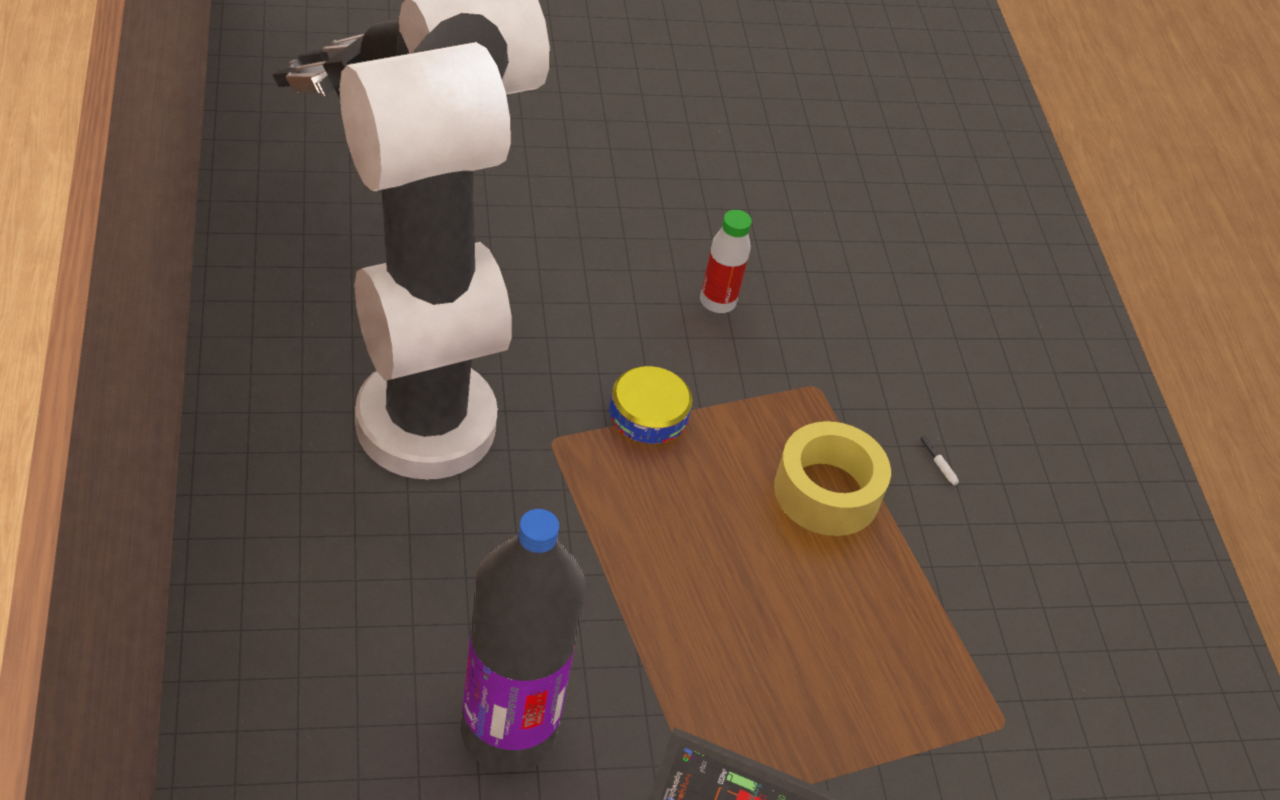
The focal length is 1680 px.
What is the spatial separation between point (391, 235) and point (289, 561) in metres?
0.334

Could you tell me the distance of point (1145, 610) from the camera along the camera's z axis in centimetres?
170.3

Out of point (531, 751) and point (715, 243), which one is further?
point (715, 243)

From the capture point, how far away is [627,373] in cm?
177.2

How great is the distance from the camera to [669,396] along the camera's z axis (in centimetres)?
175.8

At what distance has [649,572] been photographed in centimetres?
165.1

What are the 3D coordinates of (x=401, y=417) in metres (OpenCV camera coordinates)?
(-0.237, 0.017, 1.670)

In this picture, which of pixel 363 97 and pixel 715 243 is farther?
pixel 715 243

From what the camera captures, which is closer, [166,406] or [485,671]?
[485,671]

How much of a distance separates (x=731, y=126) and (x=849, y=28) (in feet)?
0.950

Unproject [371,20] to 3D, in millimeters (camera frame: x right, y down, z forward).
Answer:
(-346, -489, 2158)

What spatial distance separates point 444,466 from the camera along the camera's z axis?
1.675m

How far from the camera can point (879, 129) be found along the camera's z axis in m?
2.152

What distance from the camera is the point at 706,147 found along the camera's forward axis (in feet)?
6.834

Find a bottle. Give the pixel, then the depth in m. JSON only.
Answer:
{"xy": [521, 646], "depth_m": 1.335}

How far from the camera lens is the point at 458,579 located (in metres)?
1.616

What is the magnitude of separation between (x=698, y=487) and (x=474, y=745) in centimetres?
38.9

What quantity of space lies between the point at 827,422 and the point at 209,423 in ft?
2.078
